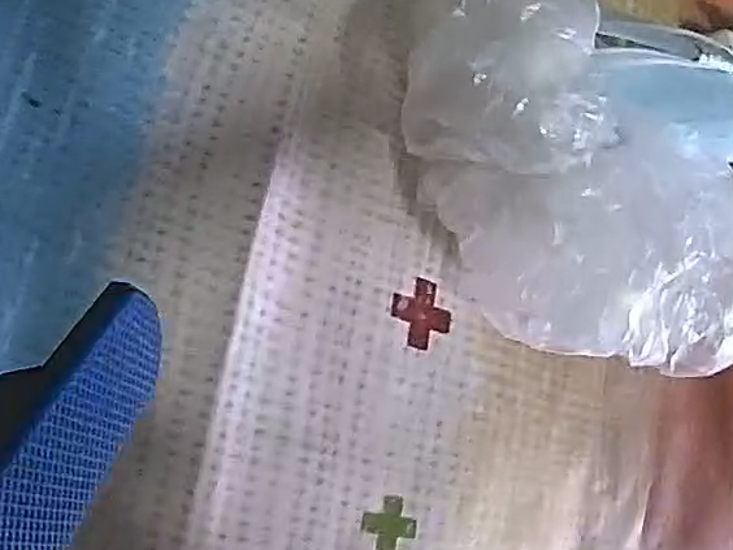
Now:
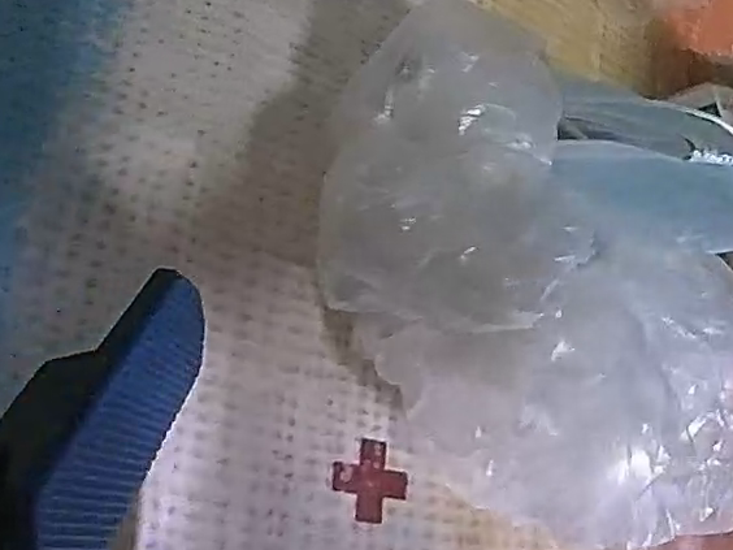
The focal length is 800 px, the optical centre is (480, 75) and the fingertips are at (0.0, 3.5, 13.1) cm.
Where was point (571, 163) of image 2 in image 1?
[606, 64]
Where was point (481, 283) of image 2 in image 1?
[530, 132]
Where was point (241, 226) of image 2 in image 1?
[335, 94]
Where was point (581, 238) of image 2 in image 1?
[609, 111]
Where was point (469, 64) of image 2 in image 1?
out of view
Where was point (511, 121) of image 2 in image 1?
[561, 18]
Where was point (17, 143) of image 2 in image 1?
[166, 9]
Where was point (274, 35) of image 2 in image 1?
out of view
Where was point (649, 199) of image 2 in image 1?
[667, 103]
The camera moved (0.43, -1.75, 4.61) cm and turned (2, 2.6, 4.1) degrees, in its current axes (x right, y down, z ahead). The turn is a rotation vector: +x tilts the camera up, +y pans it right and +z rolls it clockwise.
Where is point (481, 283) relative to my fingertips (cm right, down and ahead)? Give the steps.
Same point in image 1: (530, 132)
Lens distortion: small
With the camera's turn undone = (530, 132) rotated by (-2, -2.6, -4.1) degrees = (499, 158)
Shift in y = 158 - 283 = -125 px
Pixels from centre = 158 - 75 = 83 px
Depth = (focal length · move down - pixels from centre · move ahead) / shift = (800 · (-1.75) - 83 · 4.61) / (-125) = (-1400 - 382.63) / (-125) = -1782.63 / (-125) = 14.3 cm
Right of the camera = (x - centre x) · depth / focal length = (481 - 480) · 14.3 / 800 = 0.0 cm
Down from the camera = (y - centre y) · depth / focal length = (283 - 75) · 14.3 / 800 = 3.7 cm
From the fingertips = (right, down, depth) - fingertips = (0.0, 3.7, 14.3) - (0.0, 3.5, 13.1) = (0.0, 0.2, 1.2) cm
Would the fingertips close on that exact spot? maybe
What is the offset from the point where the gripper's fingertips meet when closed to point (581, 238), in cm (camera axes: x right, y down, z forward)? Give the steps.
Same point in image 1: (609, 111)
Lens distortion: small
With the camera's turn undone = (609, 111) rotated by (-2, -2.6, -4.1) degrees = (575, 131)
Shift in y = 131 - 238 = -107 px
Pixels from centre = 131 - 75 = 56 px
Depth = (focal length · move down - pixels from centre · move ahead) / shift = (800 · (-1.75) - 56 · 4.61) / (-107) = (-1400 - 258.16) / (-107) = -1658.16 / (-107) = 15.5 cm
Right of the camera = (x - centre x) · depth / focal length = (581 - 480) · 15.5 / 800 = 2.0 cm
Down from the camera = (y - centre y) · depth / focal length = (238 - 75) · 15.5 / 800 = 3.2 cm
From the fingertips = (right, down, depth) - fingertips = (2.0, 3.2, 15.5) - (0.0, 3.5, 13.1) = (2.0, -0.3, 2.4) cm
Would the fingertips close on that exact spot? no
